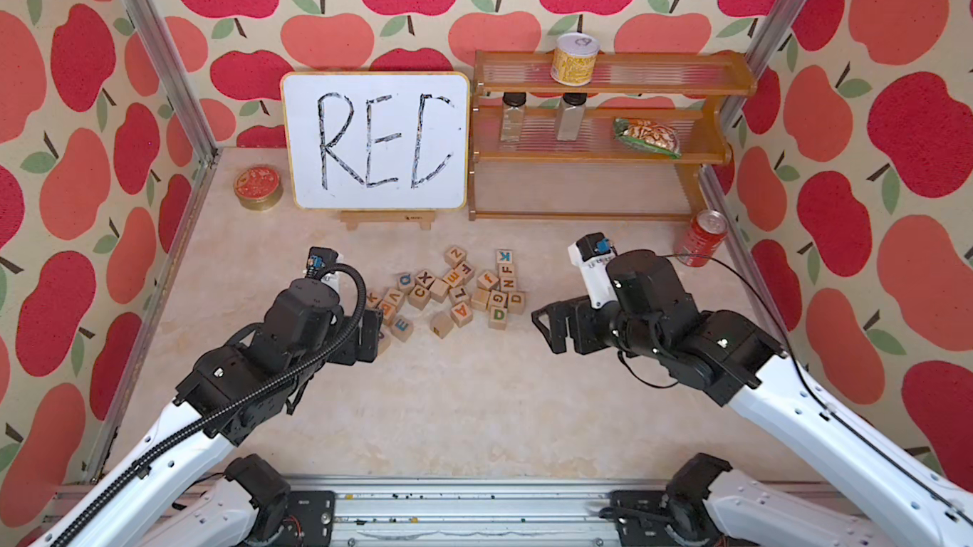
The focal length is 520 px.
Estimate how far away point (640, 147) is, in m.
0.980
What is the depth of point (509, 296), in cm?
95.4
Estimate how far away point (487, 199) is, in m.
1.135
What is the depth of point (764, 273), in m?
1.068
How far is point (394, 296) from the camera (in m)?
0.957
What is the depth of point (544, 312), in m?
0.692
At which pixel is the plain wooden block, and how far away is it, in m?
(443, 323), 0.944 m
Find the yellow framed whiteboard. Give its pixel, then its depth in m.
(360, 140), 0.993 m
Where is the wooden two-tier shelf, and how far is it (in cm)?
(640, 140), 97.2 cm
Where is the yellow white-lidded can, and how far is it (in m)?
(570, 68), 0.903 m
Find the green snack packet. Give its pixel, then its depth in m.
(661, 138), 0.961 m
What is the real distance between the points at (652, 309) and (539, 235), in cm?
52.2
